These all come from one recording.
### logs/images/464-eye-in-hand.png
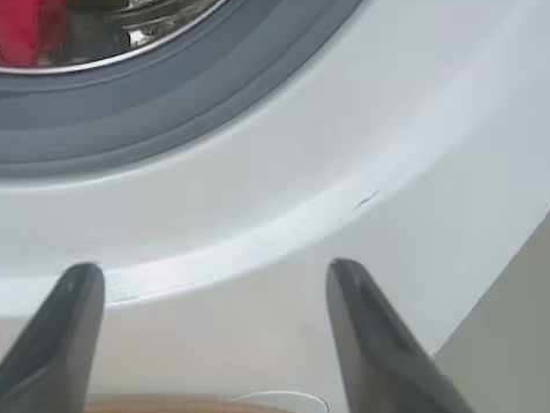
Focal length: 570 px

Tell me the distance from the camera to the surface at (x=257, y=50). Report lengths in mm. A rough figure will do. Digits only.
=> 228
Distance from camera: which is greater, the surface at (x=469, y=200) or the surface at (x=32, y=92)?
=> surface at (x=469, y=200)
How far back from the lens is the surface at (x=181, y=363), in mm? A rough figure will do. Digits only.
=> 355
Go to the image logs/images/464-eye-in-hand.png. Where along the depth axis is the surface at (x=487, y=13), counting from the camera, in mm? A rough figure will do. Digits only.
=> 239
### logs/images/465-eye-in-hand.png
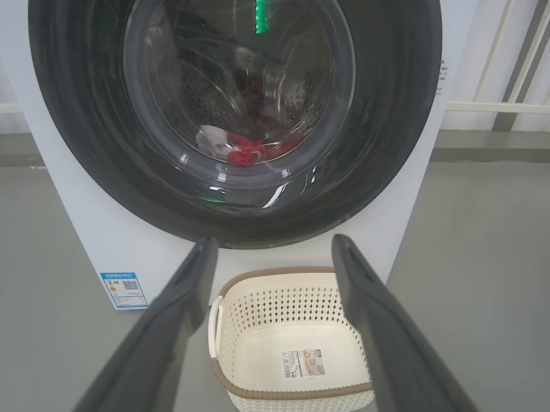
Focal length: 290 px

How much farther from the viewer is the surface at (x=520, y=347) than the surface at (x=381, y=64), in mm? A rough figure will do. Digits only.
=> 221
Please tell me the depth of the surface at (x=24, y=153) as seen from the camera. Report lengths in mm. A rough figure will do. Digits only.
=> 1149
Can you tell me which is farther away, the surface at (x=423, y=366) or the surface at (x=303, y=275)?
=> surface at (x=303, y=275)
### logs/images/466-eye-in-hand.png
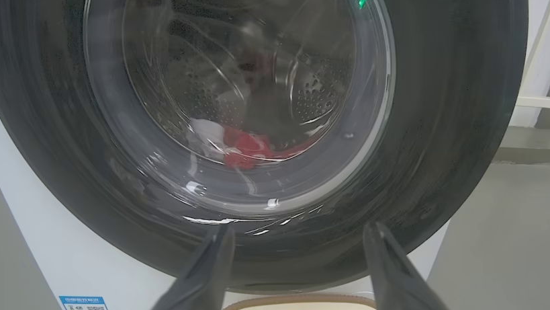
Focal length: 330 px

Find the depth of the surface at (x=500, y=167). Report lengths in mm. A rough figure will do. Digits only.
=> 1188
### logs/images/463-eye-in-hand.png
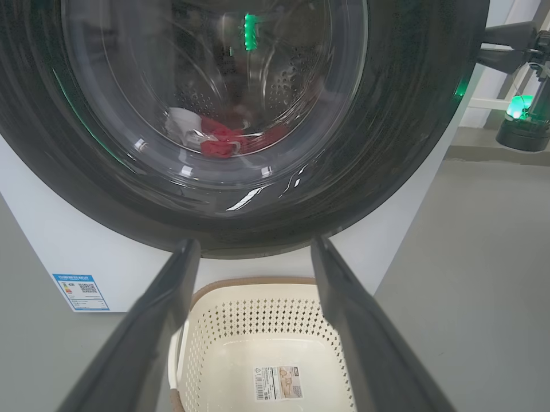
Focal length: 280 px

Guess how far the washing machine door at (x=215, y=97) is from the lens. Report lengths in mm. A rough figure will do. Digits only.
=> 378
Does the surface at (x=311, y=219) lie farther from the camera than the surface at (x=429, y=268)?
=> nope
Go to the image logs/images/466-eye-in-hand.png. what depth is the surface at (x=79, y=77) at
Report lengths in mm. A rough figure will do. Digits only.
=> 350
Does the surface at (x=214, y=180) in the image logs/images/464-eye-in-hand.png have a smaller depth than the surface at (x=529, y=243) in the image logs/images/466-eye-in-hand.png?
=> yep
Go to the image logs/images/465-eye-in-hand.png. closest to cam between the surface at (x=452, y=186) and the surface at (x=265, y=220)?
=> surface at (x=265, y=220)
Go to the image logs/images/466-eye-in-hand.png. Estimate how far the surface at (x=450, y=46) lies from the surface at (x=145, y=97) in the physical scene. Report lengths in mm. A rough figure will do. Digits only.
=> 341
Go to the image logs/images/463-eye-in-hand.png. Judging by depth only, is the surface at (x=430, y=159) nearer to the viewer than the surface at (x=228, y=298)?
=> yep
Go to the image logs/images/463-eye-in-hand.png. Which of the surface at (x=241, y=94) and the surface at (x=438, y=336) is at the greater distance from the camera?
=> surface at (x=438, y=336)
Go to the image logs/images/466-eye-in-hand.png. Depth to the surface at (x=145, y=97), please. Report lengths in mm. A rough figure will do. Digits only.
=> 416
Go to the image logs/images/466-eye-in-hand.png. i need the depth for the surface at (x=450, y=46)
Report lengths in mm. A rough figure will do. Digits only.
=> 285
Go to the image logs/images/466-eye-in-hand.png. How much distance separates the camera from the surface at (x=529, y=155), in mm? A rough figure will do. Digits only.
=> 1224
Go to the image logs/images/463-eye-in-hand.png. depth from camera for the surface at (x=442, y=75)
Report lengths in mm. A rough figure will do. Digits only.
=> 255
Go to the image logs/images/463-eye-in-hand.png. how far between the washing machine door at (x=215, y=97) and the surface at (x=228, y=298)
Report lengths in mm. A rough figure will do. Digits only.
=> 328
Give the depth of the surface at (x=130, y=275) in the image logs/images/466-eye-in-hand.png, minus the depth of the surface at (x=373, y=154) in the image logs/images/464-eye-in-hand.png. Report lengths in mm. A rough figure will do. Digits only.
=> 202
